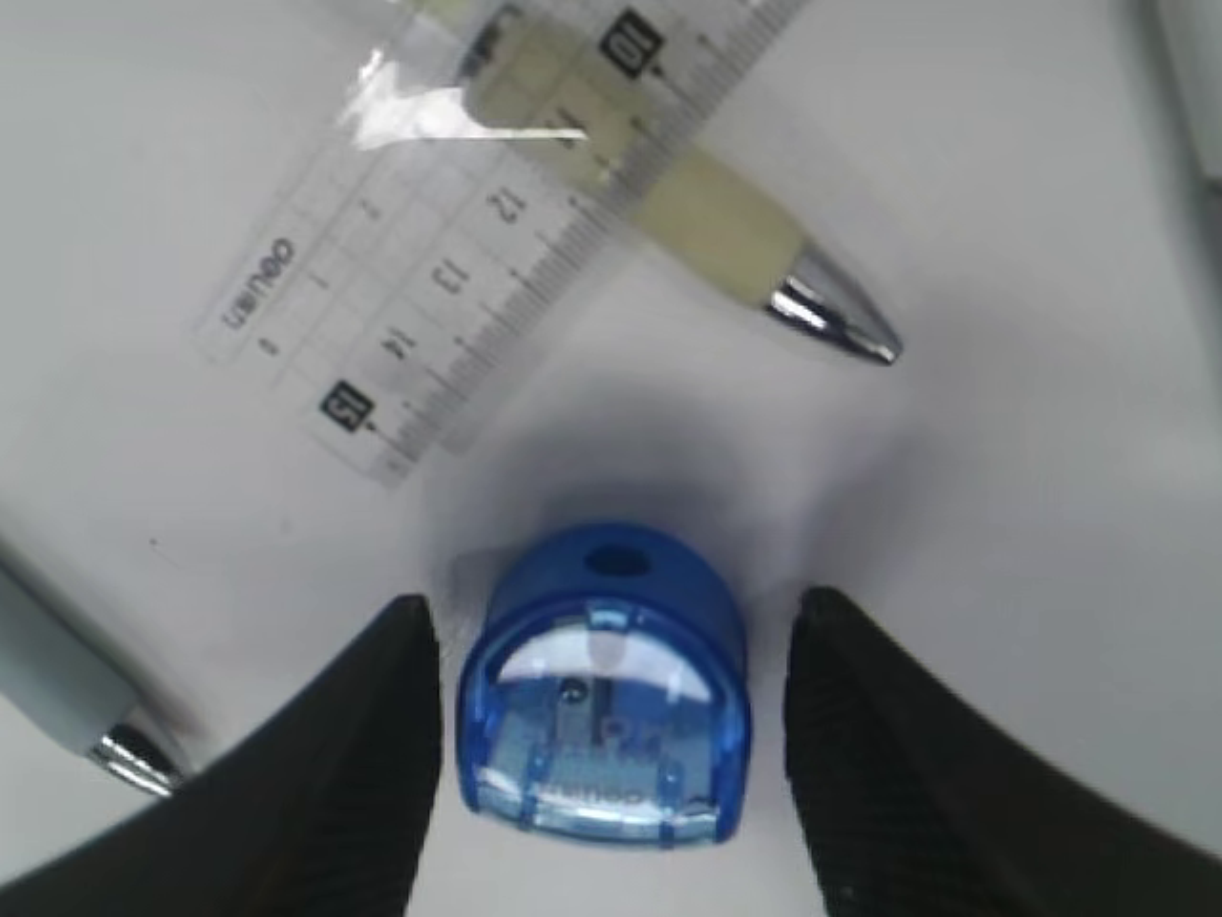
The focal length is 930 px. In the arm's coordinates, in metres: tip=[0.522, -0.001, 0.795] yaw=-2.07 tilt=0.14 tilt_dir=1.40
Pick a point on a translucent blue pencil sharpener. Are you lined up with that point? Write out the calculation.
Translucent blue pencil sharpener: pixel (606, 694)
Where the gripper would land: (605, 619)
Error right in the picture: about 0.001 m
Error up in the picture: about -0.003 m
Picture right, in the arm's axes = (cos(yaw), sin(yaw)) = (cos(-2.07), sin(-2.07)) = (-0.479, -0.878)
Picture up, in the arm's axes = (-sin(yaw), cos(yaw)) = (0.878, -0.479)
Move = error right * picture right + error up * picture up = 0.001 * (-0.479, -0.878) + (-0.003) * (0.878, -0.479) = (-0.003, 0.001) m
Goal = tip + move = (0.522, -0.001) + (-0.003, 0.001) = (0.519, 0.000) m
Distance to move = sqrt((-0.003)^2 + 0.001^2) = 0.003 m
Lined up (within 0.02 m)? 0.003 < 0.02, so yes
